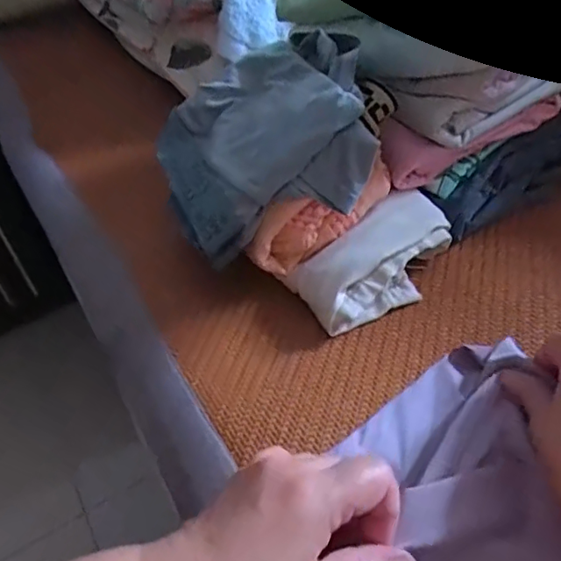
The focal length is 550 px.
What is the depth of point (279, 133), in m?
0.360
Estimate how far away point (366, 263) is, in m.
0.394
